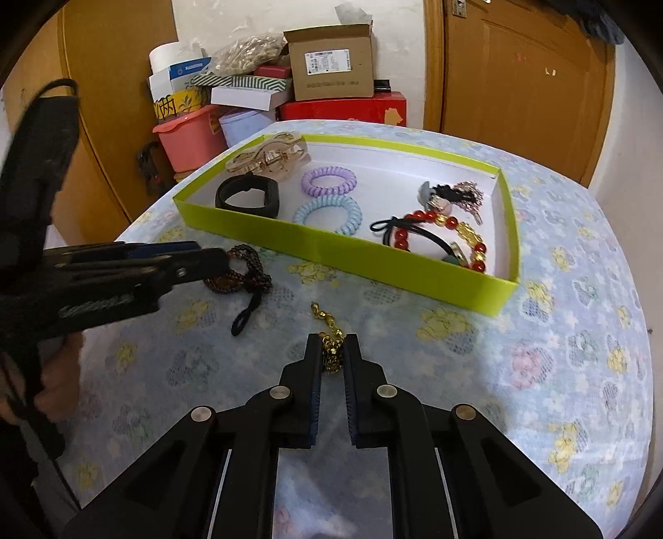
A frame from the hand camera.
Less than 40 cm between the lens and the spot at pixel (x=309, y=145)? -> Yes.
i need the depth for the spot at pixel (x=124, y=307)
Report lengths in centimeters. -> 7.6 cm.
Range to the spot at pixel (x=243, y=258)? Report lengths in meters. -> 0.171 m.
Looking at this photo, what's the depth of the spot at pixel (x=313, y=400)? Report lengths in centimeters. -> 7.7 cm.
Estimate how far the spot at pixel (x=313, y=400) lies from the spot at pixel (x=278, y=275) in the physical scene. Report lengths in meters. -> 0.103 m.
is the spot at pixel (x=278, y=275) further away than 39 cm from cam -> No.
